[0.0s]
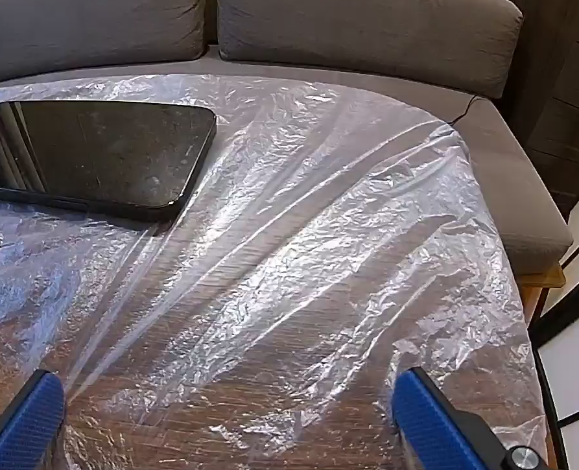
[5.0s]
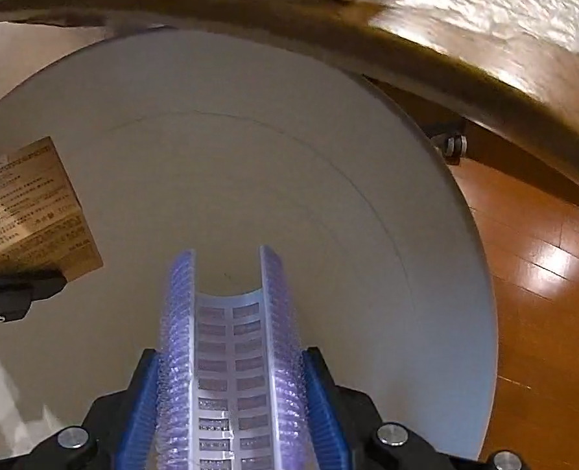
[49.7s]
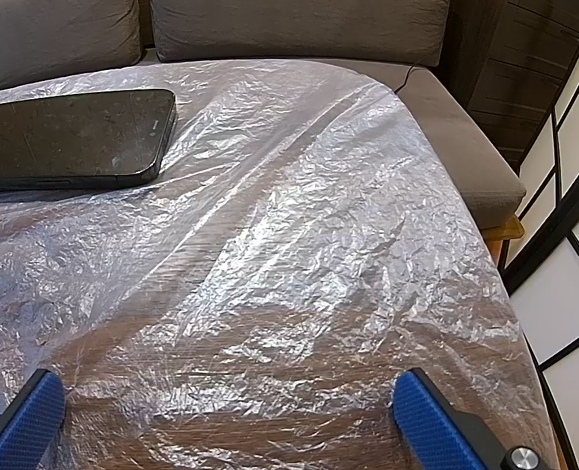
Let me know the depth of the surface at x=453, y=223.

The depth is 16.1 centimeters.

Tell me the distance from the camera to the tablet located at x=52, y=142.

Its depth is about 16.2 centimeters.

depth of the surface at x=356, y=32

110.8 centimeters.

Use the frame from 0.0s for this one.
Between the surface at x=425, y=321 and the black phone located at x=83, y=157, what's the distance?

Just about 14.6 centimeters.

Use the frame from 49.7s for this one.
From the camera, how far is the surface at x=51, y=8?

It's 81.9 centimeters away.

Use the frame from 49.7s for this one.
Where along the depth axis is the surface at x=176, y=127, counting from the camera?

Its depth is about 18.3 centimeters.

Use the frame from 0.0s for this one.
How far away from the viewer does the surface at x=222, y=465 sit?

Roughly 8.8 centimeters.

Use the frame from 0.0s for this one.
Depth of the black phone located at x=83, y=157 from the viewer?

The camera is 15.2 centimeters from the black phone located at x=83, y=157.

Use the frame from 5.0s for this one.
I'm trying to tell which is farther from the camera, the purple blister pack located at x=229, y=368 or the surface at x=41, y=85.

The surface at x=41, y=85 is farther.

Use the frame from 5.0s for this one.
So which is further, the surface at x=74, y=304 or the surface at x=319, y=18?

It would be the surface at x=74, y=304.

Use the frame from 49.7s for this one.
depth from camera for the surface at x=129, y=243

13.7 centimeters or so.

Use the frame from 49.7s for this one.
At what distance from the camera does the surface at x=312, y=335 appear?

It's roughly 12.2 centimeters from the lens.

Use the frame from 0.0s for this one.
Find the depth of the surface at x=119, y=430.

Close to 8.9 centimeters.

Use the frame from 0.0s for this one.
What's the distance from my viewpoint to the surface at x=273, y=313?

It's 11.8 centimeters away.

